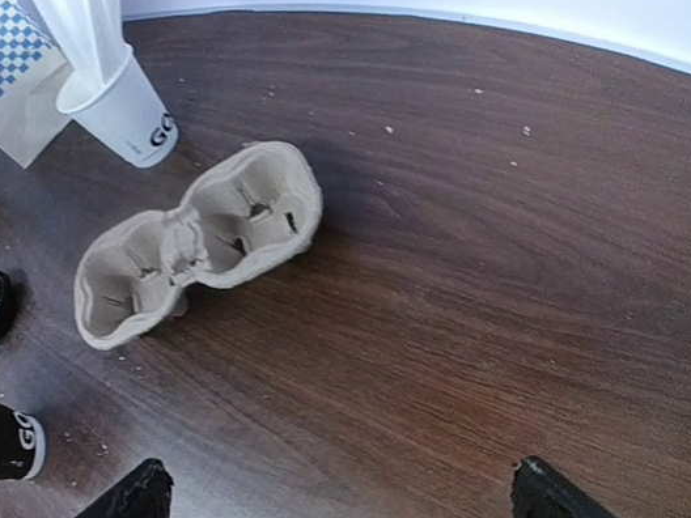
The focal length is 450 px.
The estimated depth of pixel x=475, y=257 from the camera is 29 centimetres.
From where the picture was taken, pixel x=552, y=480 is about 8 centimetres away.
Measured in 3D, the distance from pixel x=475, y=257 to pixel x=230, y=229 is 19 centimetres.
Pixel x=588, y=423 lies at roughly 23 centimetres from the camera.
